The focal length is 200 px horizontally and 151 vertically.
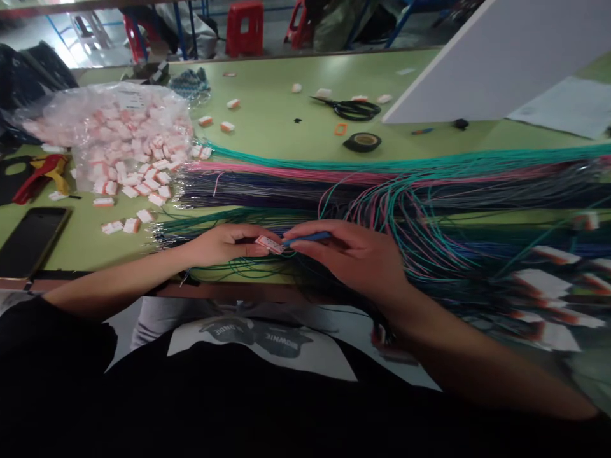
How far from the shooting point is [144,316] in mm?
345

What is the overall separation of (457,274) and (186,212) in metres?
0.391

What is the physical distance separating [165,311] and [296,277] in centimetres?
31.4

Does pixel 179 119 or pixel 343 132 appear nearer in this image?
pixel 179 119

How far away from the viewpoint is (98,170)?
0.254m

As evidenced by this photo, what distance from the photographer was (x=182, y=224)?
283 mm

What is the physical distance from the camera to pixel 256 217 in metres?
0.334

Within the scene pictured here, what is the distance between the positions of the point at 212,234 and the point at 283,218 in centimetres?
15.0

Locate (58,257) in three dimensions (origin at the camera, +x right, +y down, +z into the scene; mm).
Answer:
(-366, 62, 190)

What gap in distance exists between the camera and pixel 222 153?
0.378 m

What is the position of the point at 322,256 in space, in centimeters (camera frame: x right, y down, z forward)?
(1.3, 3.3, 20.9)

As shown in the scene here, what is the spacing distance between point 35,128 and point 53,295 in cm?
43.0

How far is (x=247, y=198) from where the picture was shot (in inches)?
13.80

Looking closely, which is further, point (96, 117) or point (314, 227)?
point (96, 117)

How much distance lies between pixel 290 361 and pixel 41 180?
0.551m

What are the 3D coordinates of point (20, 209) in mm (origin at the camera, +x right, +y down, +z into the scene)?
(-479, -47, 185)

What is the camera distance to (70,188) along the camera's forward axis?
24.1cm

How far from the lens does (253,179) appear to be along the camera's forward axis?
368 millimetres

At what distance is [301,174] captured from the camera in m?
0.410

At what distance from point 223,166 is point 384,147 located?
32.9 centimetres
